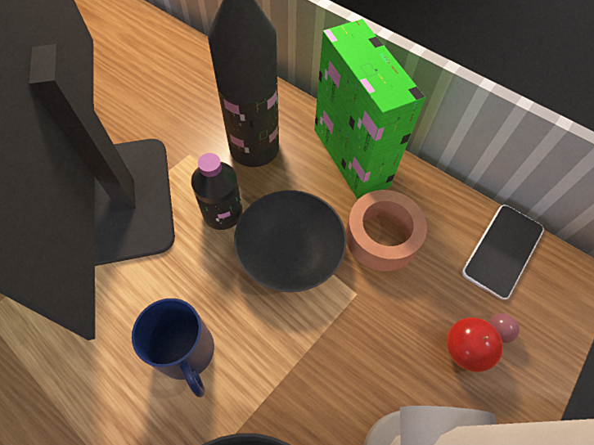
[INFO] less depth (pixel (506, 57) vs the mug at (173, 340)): The mug at (173, 340)
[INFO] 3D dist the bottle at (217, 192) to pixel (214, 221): 7.6 centimetres
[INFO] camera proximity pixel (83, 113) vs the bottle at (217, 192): Pixel (83, 113)
